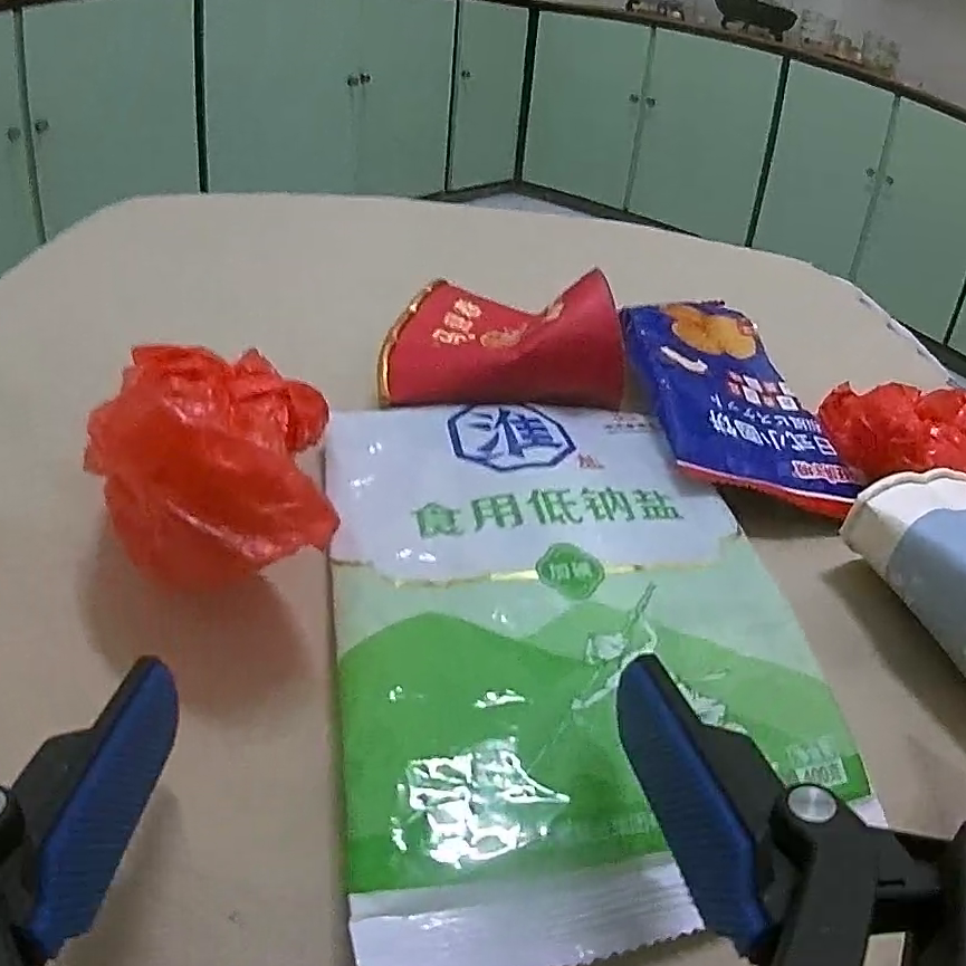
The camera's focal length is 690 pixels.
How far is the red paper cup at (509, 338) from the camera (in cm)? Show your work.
Actual size ≈ 8.4 cm
Opposite edges: (385, 336), (622, 340)
Size in pixels = √((622 - 385)² + (340 - 336)²) = 237 px
Depth = focal length · actual size / size in pixels = 690 · 8.4 / 237 = 24.5 cm
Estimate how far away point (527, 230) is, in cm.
42.0
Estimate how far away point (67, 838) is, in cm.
6.9
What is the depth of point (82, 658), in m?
0.160
